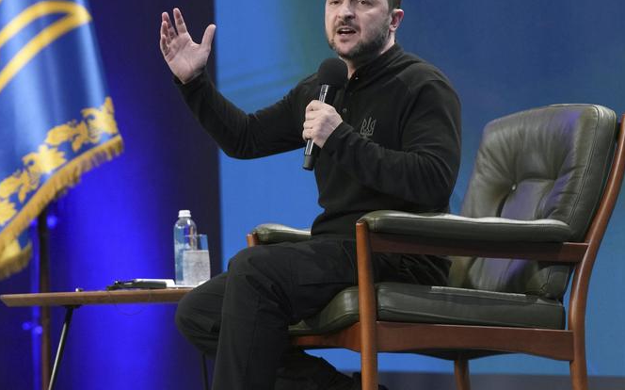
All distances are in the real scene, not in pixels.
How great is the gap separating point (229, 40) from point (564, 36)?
3.43 metres

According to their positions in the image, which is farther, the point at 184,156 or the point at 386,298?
the point at 184,156

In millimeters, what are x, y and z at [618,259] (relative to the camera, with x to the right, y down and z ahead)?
(1087, 229, 8276)

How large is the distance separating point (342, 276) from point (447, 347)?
27cm

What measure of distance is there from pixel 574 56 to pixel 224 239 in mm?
3695

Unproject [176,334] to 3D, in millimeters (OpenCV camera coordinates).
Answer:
(-689, 708, 11784)

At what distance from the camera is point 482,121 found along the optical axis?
366 inches

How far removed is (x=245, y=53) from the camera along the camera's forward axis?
11570 mm

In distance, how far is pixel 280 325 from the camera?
4.87 m

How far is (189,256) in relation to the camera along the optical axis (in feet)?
22.5

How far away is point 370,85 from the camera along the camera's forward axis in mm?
5410

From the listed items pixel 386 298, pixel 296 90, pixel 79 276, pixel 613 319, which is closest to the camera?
pixel 386 298

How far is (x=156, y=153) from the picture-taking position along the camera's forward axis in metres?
12.0

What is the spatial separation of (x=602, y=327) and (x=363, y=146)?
3625 mm

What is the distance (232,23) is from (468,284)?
20.1ft

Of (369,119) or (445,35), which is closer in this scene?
(369,119)

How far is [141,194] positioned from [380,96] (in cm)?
667

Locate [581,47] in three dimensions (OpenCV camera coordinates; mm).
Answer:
(981, -538, 8519)

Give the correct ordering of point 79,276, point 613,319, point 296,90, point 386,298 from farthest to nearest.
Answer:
point 79,276, point 613,319, point 296,90, point 386,298

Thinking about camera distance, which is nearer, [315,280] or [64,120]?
[315,280]

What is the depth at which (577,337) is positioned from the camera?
17.4 ft

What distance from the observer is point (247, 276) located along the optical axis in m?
4.85

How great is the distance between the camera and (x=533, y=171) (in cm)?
576
